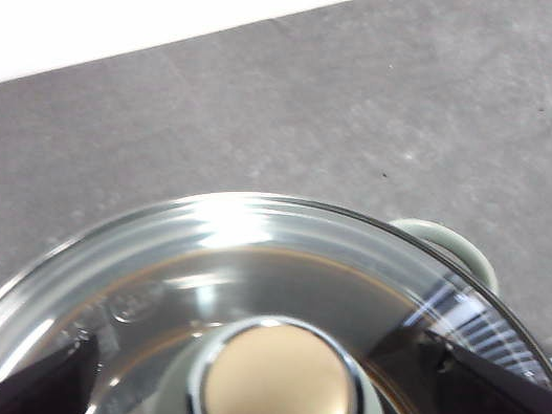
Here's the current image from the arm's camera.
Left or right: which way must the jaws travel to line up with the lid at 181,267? It's left for the lid at 181,267.
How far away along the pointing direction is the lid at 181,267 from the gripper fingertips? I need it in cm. Something like 10 centimetres.
